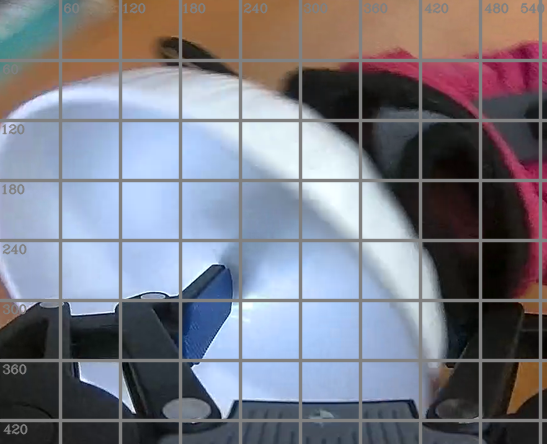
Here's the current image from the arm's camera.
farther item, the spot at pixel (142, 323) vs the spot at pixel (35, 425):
the spot at pixel (142, 323)
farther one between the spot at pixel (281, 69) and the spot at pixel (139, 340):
the spot at pixel (281, 69)
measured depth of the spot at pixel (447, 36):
27.0 centimetres
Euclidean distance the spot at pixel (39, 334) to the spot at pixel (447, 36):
28.2 centimetres
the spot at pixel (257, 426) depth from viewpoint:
6.3 centimetres
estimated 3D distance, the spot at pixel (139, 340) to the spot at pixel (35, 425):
3.2 centimetres
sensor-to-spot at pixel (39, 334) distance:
9.3 centimetres
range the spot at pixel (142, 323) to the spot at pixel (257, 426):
4.2 centimetres
